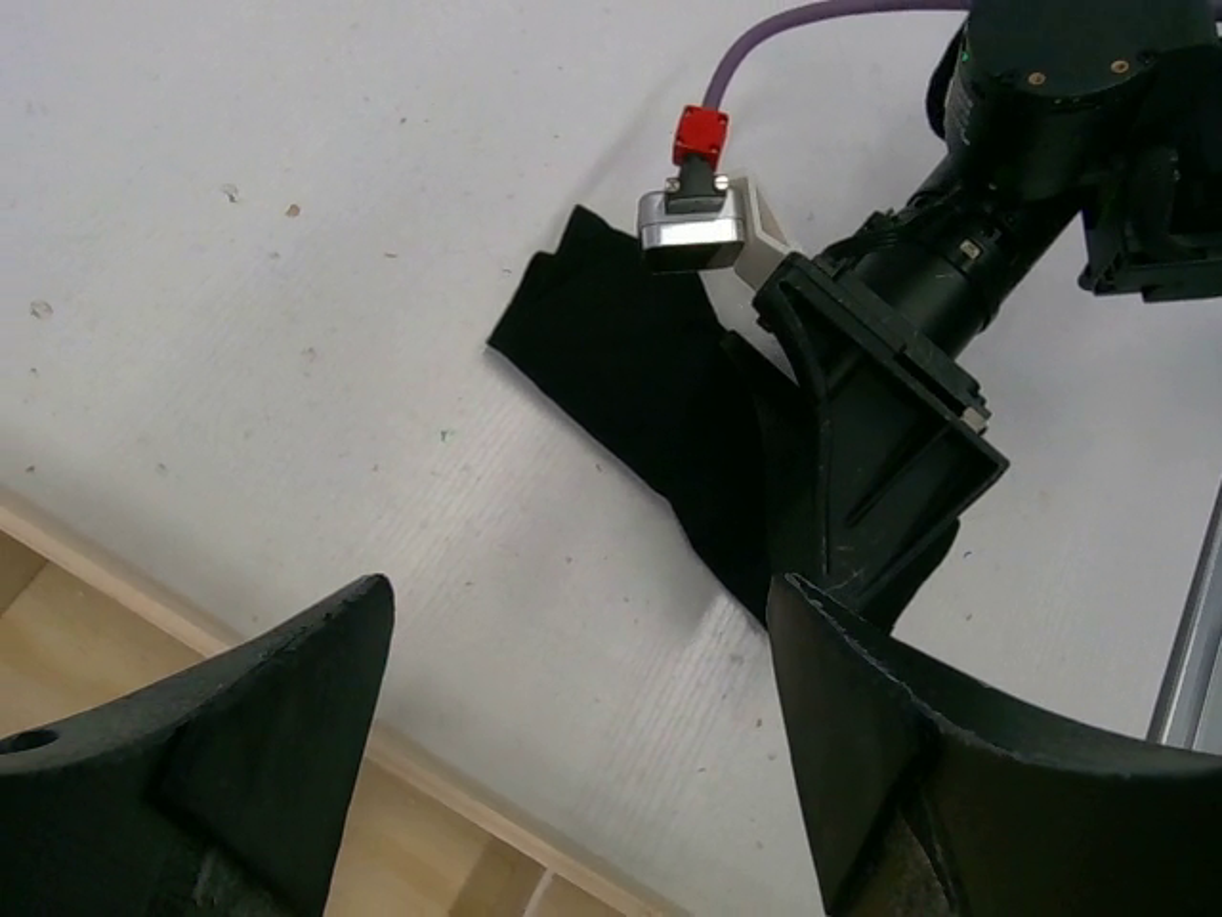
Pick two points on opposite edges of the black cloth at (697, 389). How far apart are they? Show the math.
True span ≈ 7.5 cm
Edge pixels: (624, 461), (743, 345)
Apparent span = √((743 − 624)² + (461 − 345)²) = 166 px
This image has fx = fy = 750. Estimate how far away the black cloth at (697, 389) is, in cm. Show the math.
Depth = focal length × true span ÷ apparent span = 750 × 7.5 ÷ 166 = 33.9 cm
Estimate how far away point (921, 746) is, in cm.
7.7
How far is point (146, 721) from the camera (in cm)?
7.8
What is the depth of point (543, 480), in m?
0.330
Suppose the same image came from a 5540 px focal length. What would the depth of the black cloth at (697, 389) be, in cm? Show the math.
Depth = focal length × true span ÷ apparent span = 5540 × 7.5 ÷ 166 = 250.3 cm
